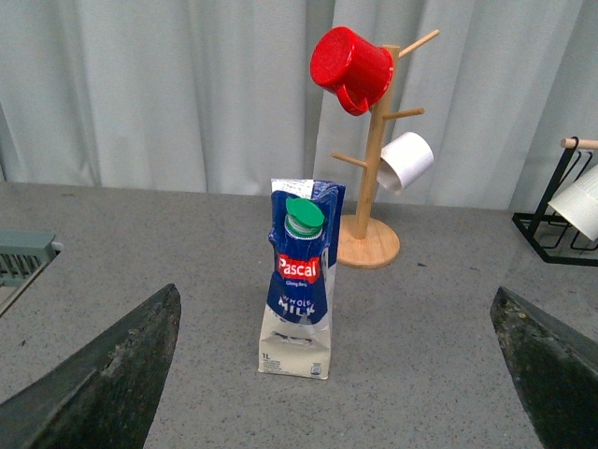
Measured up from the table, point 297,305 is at thirteen centimetres.
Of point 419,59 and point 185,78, point 185,78 is lower.
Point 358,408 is zero centimetres above the table.
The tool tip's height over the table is twenty-eight centimetres.
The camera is thirty-five centimetres above the table.
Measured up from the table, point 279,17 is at thirty centimetres.
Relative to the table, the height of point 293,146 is ten centimetres.
